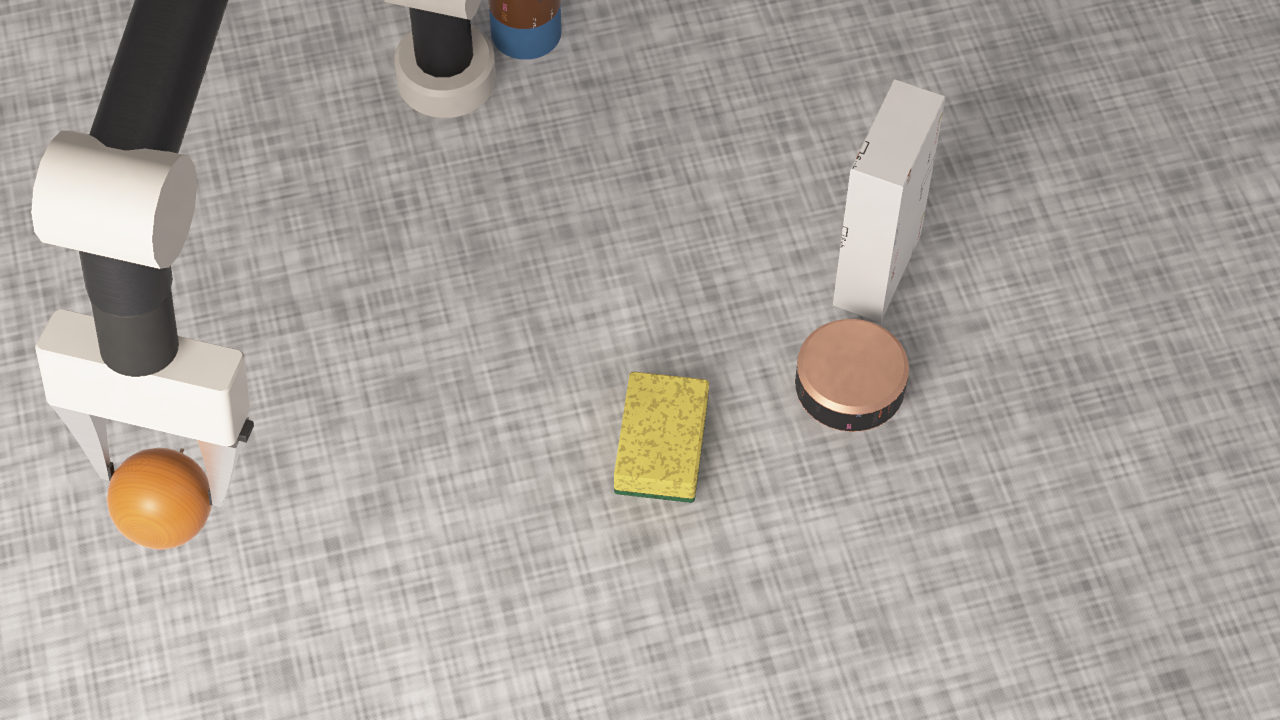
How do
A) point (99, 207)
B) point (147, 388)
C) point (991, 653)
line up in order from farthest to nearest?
point (991, 653) > point (147, 388) > point (99, 207)

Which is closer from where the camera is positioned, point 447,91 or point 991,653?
point 991,653

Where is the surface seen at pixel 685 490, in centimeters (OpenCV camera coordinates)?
(3.4, 9.7, 178.3)

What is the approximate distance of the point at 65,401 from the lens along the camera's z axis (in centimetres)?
142.7

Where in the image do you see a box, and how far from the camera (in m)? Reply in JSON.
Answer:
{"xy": [887, 199], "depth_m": 1.750}

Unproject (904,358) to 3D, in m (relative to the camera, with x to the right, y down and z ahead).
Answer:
(0.201, -0.001, 1.827)

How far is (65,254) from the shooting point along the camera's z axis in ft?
6.286

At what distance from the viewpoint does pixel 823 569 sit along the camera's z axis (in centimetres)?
177.1

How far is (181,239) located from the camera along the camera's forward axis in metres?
1.316

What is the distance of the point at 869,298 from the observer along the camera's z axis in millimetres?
1863

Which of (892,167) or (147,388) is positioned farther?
(892,167)

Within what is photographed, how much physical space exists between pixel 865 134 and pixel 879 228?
0.218m

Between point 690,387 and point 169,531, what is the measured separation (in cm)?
47.8

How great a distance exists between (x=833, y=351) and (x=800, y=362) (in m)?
0.027

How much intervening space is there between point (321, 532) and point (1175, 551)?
0.633 meters

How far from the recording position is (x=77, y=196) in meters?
1.270

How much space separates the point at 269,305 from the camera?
189.1 centimetres

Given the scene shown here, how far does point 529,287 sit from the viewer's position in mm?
1901
